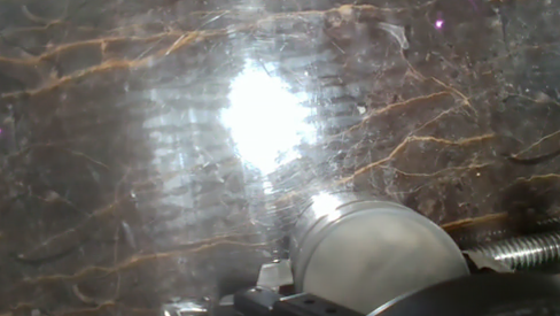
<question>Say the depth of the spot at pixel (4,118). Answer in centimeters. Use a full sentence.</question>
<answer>Relative to the camera, the spot at pixel (4,118) sits at a depth of 27.0 cm.</answer>
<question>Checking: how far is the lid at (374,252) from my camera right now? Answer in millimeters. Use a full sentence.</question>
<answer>Along the camera's viewing axis, the lid at (374,252) is 187 mm out.</answer>
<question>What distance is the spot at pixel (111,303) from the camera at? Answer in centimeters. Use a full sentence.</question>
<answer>In this image, the depth of the spot at pixel (111,303) is roughly 26.6 cm.</answer>
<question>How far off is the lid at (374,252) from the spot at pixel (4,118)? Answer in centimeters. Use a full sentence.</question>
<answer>The 3D distance between the spot at pixel (4,118) and the lid at (374,252) comes to 20.2 cm.</answer>
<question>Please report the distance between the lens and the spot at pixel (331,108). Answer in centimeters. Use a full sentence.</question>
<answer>The spot at pixel (331,108) lies at roughly 27.1 cm from the camera.</answer>
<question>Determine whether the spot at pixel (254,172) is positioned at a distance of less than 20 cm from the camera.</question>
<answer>no</answer>
